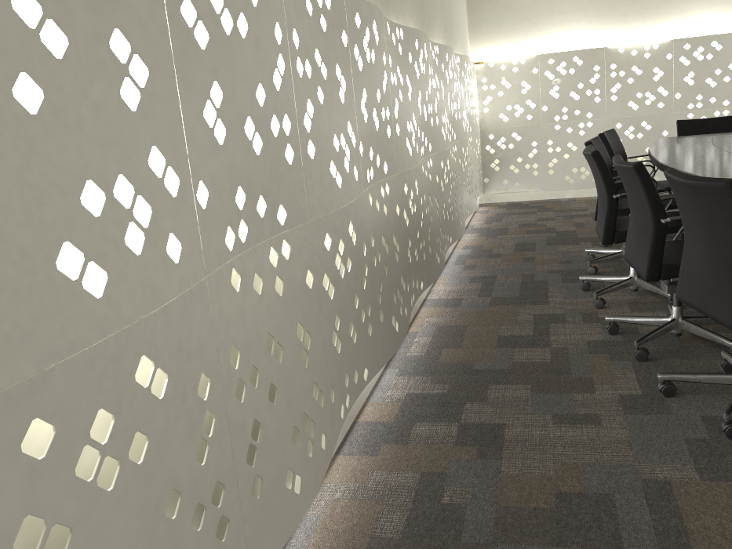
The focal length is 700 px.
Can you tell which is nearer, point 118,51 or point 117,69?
point 117,69

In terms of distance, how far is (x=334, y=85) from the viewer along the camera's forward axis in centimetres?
212

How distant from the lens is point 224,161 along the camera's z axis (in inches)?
54.4

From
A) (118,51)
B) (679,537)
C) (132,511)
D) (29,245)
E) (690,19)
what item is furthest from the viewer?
(690,19)

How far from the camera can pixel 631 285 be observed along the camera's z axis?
11.4ft

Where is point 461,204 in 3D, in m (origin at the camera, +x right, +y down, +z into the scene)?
(0.70, -0.52, 5.11)

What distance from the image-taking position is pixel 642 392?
7.82 feet

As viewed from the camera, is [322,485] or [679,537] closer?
[679,537]

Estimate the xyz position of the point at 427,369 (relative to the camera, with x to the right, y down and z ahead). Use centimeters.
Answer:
(24, 38, 279)

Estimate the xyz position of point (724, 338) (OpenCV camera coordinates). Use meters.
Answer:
(1.33, 0.24, 2.58)

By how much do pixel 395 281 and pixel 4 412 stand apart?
2091mm

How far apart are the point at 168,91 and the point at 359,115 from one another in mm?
1283

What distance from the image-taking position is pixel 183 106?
122 cm

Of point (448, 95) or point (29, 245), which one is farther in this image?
point (448, 95)

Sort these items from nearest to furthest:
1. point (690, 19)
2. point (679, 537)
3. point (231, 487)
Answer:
point (231, 487) < point (679, 537) < point (690, 19)

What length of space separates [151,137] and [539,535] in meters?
1.26

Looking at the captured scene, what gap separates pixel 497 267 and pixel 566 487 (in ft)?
8.53

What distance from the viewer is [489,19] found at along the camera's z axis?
6.74 m

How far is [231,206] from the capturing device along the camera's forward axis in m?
1.42

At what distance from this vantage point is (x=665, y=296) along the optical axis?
343cm

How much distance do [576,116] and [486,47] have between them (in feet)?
3.65

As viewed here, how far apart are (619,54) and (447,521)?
19.0ft

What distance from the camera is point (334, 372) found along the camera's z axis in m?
2.02
